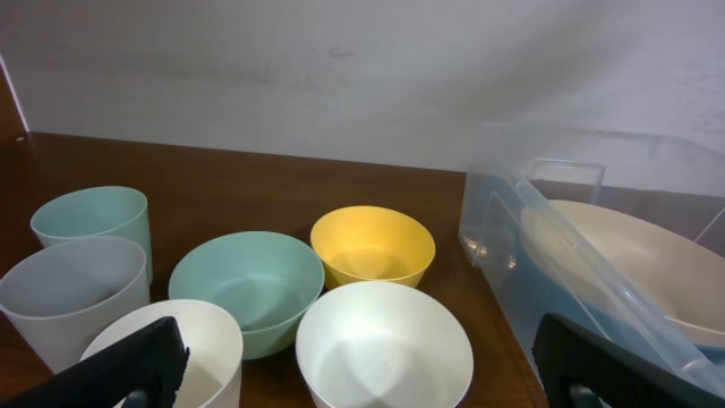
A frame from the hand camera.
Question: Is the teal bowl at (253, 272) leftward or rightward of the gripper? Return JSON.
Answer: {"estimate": "left"}

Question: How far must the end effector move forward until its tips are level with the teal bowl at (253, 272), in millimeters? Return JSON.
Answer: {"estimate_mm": 214}

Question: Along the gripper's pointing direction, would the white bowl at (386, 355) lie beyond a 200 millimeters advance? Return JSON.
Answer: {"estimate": false}

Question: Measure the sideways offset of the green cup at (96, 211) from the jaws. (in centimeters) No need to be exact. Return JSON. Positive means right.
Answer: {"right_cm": -23}

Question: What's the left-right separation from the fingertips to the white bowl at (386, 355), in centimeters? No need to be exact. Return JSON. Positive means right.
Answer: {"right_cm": 2}

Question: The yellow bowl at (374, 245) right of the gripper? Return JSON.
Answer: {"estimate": true}

